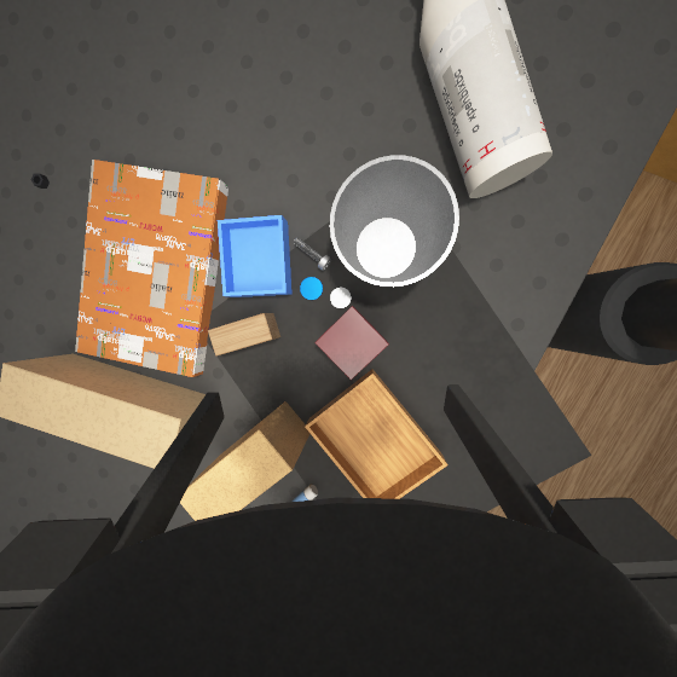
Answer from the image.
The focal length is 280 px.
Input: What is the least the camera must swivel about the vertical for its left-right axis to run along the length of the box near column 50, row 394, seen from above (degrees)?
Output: 15
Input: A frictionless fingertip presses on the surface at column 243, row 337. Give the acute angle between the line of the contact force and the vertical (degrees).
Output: 0
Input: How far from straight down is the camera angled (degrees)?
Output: 8
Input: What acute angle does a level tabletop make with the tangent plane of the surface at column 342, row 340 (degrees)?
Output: 0
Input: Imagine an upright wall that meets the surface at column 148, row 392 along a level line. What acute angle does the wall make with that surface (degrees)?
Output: 0
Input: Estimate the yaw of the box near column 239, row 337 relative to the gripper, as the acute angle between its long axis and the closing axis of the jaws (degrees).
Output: 15
